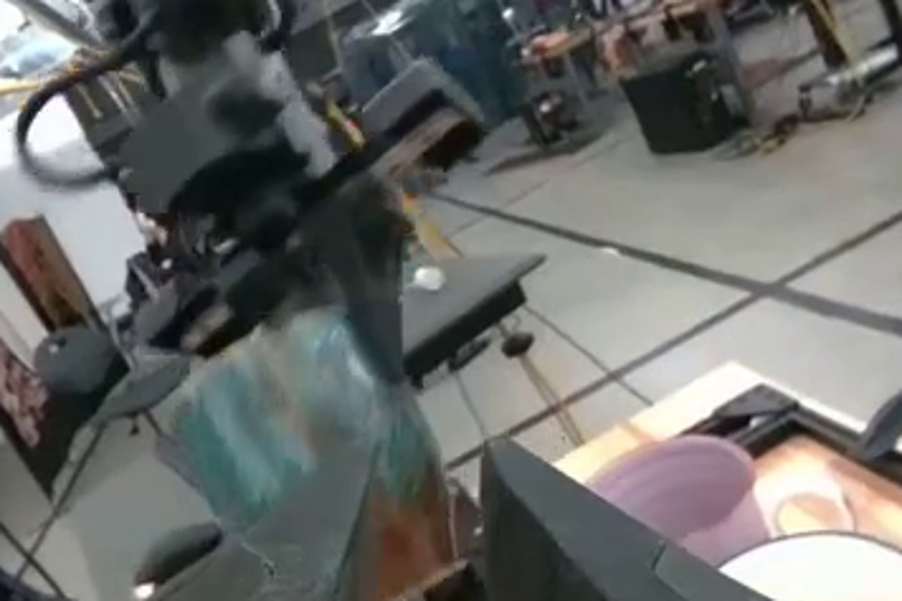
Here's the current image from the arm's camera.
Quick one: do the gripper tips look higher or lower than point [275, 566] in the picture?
higher
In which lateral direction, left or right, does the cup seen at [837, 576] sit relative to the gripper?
right
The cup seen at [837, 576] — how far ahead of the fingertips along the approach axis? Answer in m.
0.141
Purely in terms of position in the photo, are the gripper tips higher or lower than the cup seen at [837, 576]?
higher
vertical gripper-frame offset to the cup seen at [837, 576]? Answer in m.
down by 0.125
